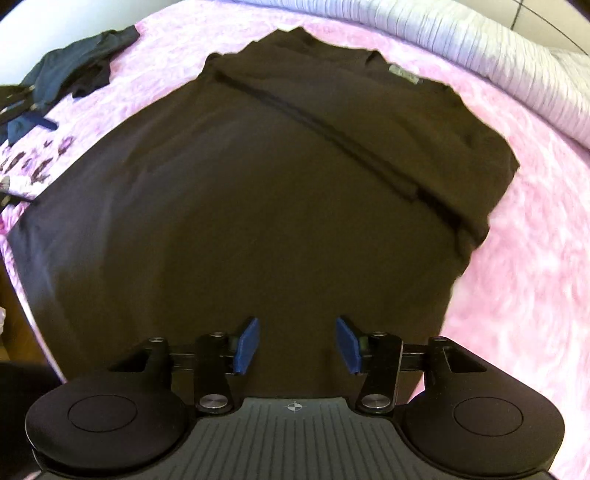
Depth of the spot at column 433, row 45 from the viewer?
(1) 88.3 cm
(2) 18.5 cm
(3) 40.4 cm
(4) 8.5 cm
3

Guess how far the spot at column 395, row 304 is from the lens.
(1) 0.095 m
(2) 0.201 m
2

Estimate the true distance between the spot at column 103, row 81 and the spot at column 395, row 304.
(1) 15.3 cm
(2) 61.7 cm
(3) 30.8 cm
2

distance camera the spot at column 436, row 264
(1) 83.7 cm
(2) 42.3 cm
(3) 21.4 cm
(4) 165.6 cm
3

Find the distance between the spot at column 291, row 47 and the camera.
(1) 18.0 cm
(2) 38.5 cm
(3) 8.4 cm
2

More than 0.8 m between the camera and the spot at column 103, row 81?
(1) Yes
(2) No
2

